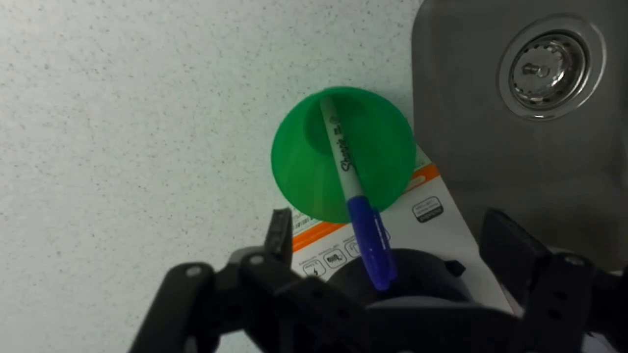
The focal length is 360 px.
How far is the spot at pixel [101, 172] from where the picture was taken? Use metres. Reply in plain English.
0.286 metres or so.
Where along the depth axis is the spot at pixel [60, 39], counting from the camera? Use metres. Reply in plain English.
Its depth is about 0.248 metres.
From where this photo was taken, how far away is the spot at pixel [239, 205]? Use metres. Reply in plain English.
I'd say 0.298 metres.
